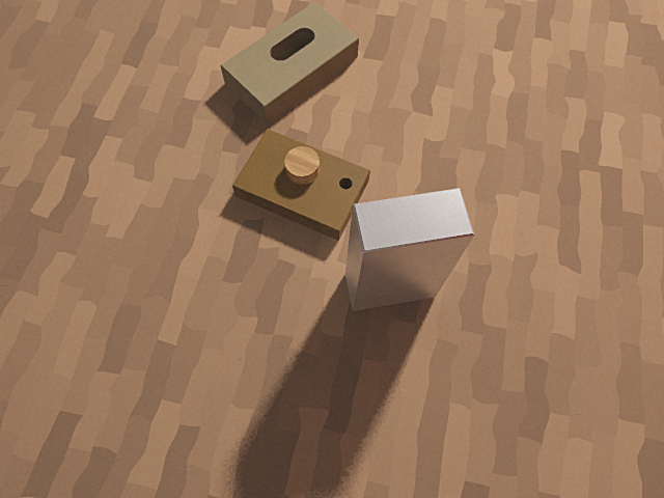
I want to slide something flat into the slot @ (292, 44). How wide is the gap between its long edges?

15 millimeters

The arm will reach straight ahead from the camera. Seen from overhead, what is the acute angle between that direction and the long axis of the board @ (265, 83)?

45 deg

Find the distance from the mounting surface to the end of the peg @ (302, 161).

10 millimeters

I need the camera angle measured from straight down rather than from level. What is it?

23 deg

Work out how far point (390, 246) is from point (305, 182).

112 millimeters

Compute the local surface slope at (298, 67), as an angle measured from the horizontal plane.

0 deg

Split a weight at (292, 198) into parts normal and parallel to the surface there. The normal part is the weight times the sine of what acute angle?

90 deg

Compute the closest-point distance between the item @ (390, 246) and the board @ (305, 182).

22 millimeters

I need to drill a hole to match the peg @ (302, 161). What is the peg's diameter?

21 millimeters

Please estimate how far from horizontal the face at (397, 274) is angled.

90 deg

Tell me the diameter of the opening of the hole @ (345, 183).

8 millimeters

